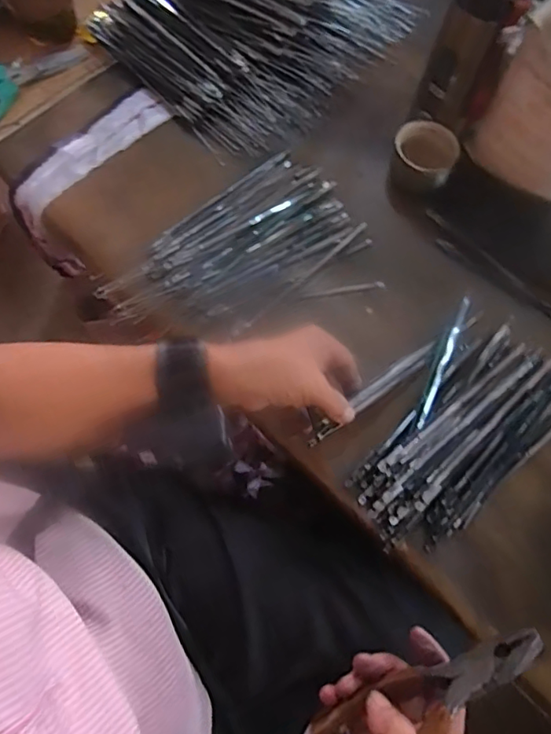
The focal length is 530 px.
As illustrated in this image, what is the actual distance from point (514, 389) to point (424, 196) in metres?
0.23

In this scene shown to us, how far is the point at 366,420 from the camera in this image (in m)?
0.47

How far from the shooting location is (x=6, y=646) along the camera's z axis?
260 mm

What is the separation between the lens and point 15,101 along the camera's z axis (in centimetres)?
59.7

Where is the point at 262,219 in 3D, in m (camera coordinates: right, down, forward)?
(-0.014, -0.153, 0.539)

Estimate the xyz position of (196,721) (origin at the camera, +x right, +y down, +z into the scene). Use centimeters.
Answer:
(-6.1, 27.3, 42.4)

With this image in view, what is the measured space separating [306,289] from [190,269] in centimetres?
11.5

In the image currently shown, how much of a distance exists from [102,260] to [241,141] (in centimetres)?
20.3

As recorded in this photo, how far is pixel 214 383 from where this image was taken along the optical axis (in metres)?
0.38

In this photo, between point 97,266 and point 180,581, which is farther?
point 97,266

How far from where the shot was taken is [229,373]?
1.262 feet

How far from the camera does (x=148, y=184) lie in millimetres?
565

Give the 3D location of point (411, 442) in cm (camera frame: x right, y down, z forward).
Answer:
(11.6, 6.3, 46.0)

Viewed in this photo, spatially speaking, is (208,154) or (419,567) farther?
(208,154)

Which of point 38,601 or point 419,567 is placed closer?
point 38,601

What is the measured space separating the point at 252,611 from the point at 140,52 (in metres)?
0.59

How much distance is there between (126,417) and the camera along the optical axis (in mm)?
377

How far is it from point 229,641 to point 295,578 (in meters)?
0.07

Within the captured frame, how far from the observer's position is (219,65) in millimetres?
561

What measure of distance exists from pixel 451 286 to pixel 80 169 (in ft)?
1.35

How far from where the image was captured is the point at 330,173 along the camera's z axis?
56.6cm

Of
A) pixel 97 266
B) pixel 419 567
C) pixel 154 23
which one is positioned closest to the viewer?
pixel 419 567

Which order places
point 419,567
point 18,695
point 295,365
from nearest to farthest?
1. point 18,695
2. point 295,365
3. point 419,567
